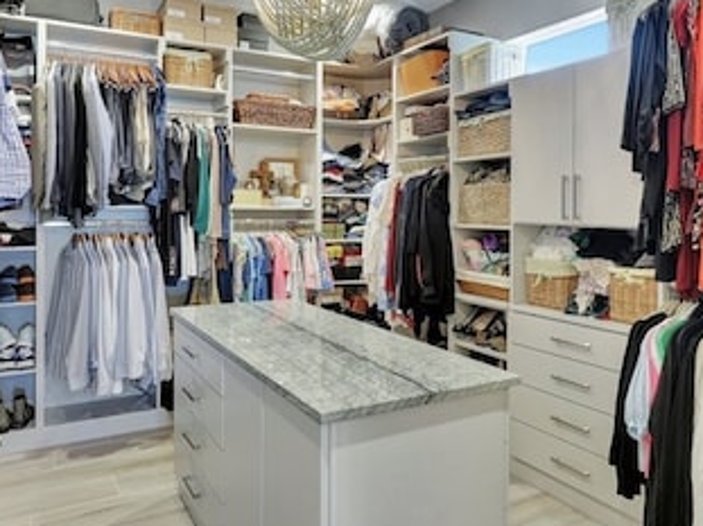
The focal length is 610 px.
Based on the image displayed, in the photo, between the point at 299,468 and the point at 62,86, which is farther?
the point at 62,86

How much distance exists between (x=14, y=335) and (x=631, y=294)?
10.5 ft

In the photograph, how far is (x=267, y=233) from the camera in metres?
3.88

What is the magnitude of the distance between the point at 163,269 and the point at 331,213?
1341 millimetres

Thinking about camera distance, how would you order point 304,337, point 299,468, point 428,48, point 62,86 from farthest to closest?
point 428,48, point 62,86, point 304,337, point 299,468

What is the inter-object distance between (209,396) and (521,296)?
1593mm

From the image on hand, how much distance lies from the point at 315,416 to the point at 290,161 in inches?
117

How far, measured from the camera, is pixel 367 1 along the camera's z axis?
1902 mm

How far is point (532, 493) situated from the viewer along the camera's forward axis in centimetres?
286

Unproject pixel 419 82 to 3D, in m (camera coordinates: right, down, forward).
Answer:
(0.43, -1.14, 3.70)

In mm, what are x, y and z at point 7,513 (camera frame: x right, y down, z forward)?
(-1469, 1060, 2773)

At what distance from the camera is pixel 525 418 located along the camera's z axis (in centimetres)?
291

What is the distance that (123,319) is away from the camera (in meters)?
3.36

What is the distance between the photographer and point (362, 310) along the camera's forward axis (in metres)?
4.46

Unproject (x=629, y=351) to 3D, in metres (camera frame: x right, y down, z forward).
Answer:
(0.99, 0.30, 2.15)

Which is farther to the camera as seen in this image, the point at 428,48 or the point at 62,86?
the point at 428,48

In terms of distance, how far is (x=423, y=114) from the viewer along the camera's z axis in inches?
144

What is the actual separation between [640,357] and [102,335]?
2604 millimetres

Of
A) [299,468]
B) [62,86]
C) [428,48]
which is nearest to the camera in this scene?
[299,468]

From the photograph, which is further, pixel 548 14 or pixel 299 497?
pixel 548 14

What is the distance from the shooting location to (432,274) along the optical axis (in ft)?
11.3

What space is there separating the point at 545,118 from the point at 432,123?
98cm

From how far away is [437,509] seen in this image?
5.17 feet
